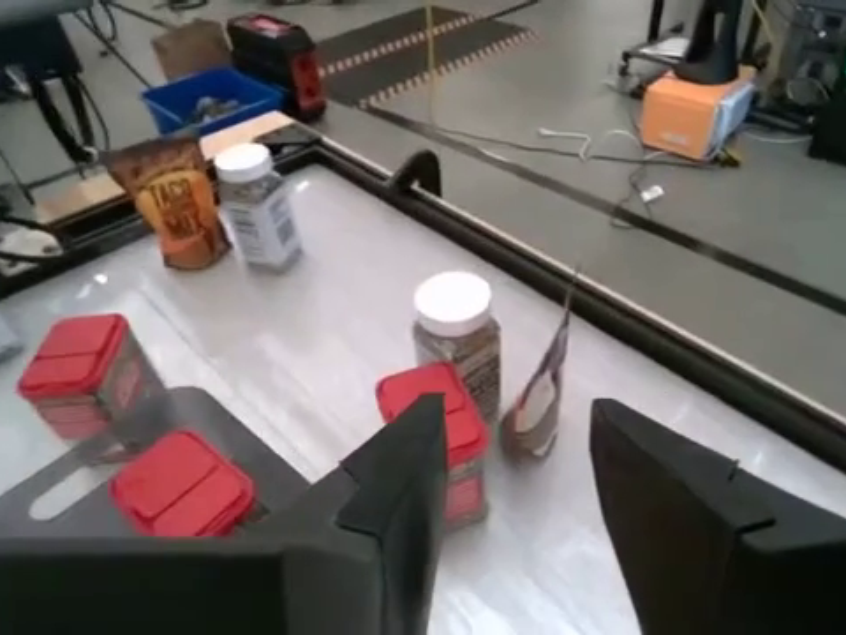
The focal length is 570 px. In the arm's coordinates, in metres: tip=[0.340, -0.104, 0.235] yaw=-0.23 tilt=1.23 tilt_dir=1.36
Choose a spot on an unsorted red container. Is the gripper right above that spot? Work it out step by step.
Unsorted red container: at (464, 424)
Spot straight below the gripper: below the image
Error right in the image ≈ -0.020 m
Error up in the image ≈ 0.123 m
Image right, in the arm's axes = (cos(yaw), sin(yaw)) = (cos(-0.23), sin(-0.23)) = (0.974, -0.228)
Image up, in the arm's axes = (-sin(yaw), cos(yaw)) = (0.228, 0.974)
Move = error right × image right + error up × image up = -0.020 × (0.974, -0.228) + 0.123 × (0.228, 0.974) = (0.009, 0.124) m
Target = tip + move = (0.340, -0.104) + (0.009, 0.124) = (0.349, 0.020) m
Length of the move = √(0.009² + 0.124²) = 0.124 m
Lined up (within 0.02 m)? 0.124 ≥ 0.02, so no
